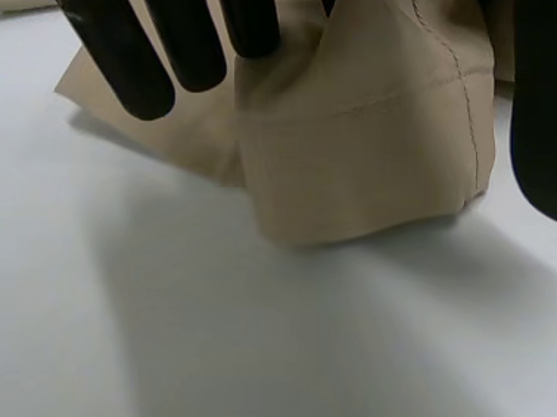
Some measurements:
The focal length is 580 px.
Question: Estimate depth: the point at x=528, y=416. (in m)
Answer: 0.11

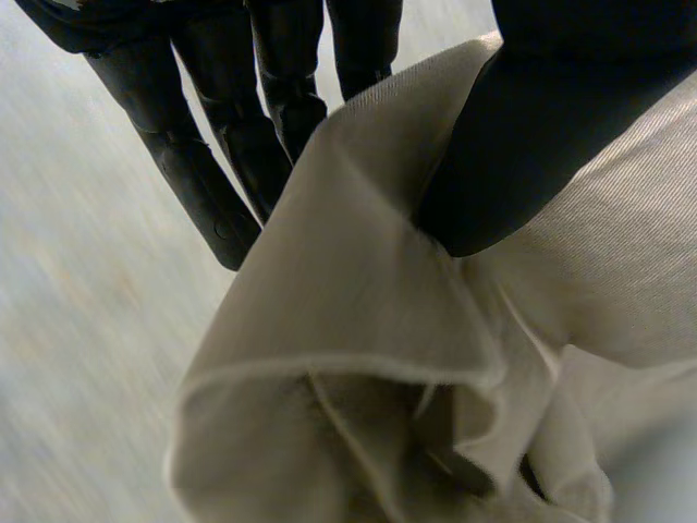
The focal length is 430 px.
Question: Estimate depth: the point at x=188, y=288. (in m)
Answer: 0.64

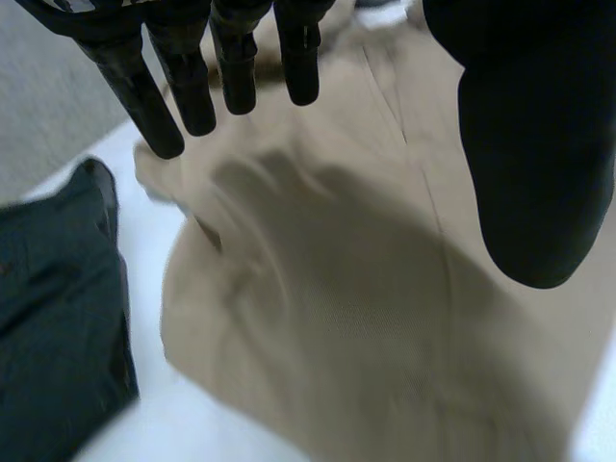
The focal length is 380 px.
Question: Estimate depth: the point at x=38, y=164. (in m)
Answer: 0.64

